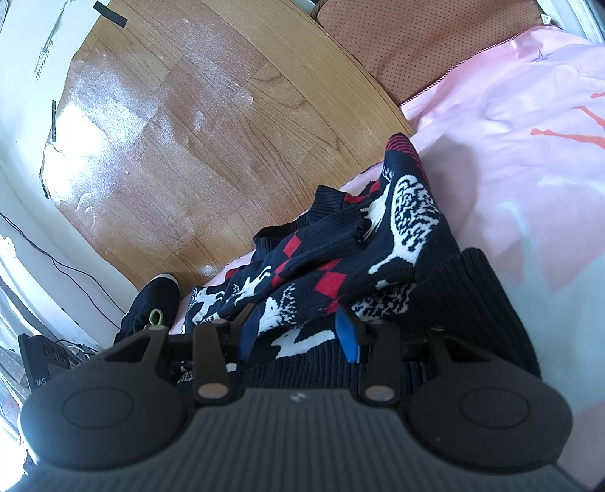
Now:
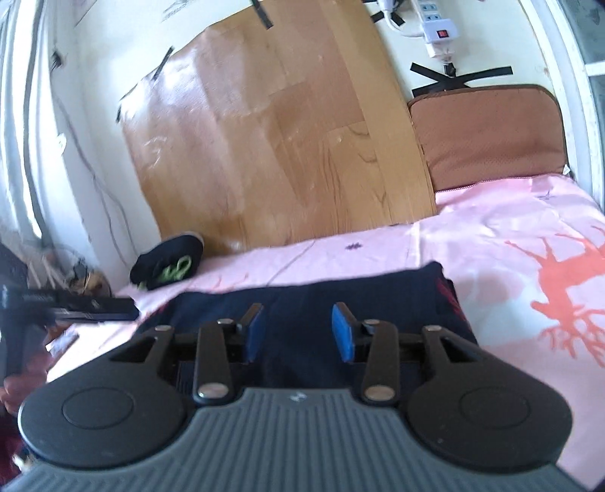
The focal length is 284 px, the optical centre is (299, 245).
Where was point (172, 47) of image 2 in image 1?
[54, 101]
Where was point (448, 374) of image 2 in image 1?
on the gripper
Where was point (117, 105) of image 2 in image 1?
[40, 182]
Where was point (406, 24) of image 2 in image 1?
out of view
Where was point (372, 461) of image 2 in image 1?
on the gripper
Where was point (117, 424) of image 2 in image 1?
on the gripper
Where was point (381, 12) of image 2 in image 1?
out of view
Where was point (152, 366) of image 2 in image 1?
on the gripper
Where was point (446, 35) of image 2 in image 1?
out of view
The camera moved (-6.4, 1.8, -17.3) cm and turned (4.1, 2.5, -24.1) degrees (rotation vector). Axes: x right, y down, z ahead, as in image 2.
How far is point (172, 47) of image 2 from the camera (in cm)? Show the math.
Match in image 1: (54, 101)
Lens distortion: too large to triangulate
Estimated depth ~ 57.2 cm
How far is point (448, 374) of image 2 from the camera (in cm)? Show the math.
Match in image 1: it moves with the camera, so can't triangulate
Estimated depth ~ 5.8 cm
